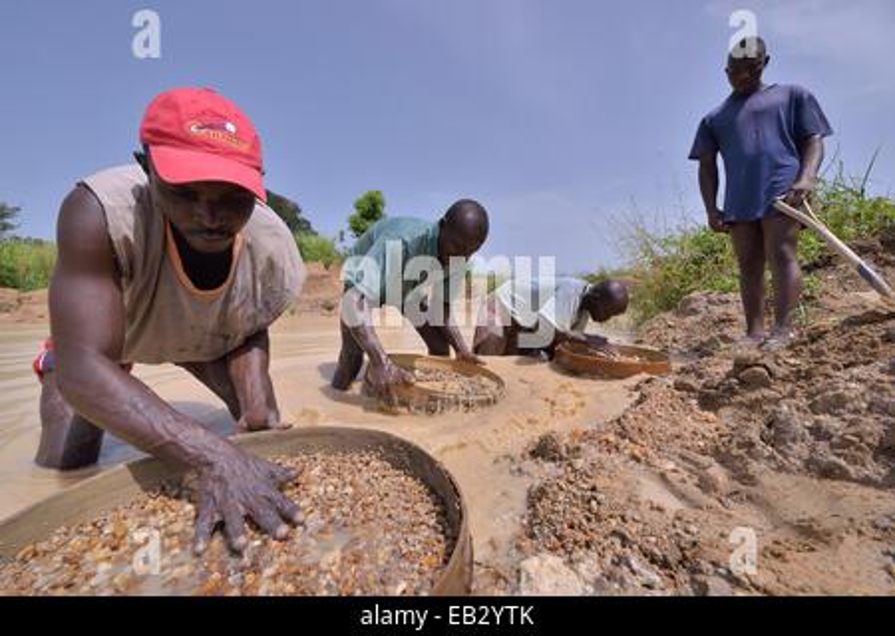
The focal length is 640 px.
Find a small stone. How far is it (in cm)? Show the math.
Position in the image: (547, 577)
Edge pixels: (520, 571), (583, 585)
Span in the image = sqrt((583 - 520)^2 + (585 - 571)^2) = 65 px
Actual span: about 9.8 cm
Distance = focal length * actual span / span in the image = 640 * 9.8 / 65 = 96.5 cm
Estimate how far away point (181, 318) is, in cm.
145.4
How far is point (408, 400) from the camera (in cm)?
190.5
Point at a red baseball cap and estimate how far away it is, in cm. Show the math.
Position in the image: (203, 140)
Edge pixels: (146, 110), (263, 171)
Span in the image = sqrt((263 - 146)^2 + (171 - 110)^2) = 132 px
Actual span: about 22.2 cm
Distance = focal length * actual span / span in the image = 640 * 22.2 / 132 = 107.6 cm
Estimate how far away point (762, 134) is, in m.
2.156
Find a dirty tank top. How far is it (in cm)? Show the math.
Position in the image: (172, 289)
Edge pixels: (82, 181), (275, 318)
Span in the image = sqrt((275 - 82)^2 + (318 - 181)^2) = 237 px
Actual span: about 53.8 cm
Distance = focal length * actual span / span in the image = 640 * 53.8 / 237 = 145.3 cm
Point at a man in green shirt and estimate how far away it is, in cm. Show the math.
Position in the image: (406, 287)
Edge pixels: (345, 390), (462, 199)
Span in the image = sqrt((462 - 345)^2 + (390 - 199)^2) = 224 px
Actual span: about 79.7 cm
Distance = focal length * actual span / span in the image = 640 * 79.7 / 224 = 227.7 cm
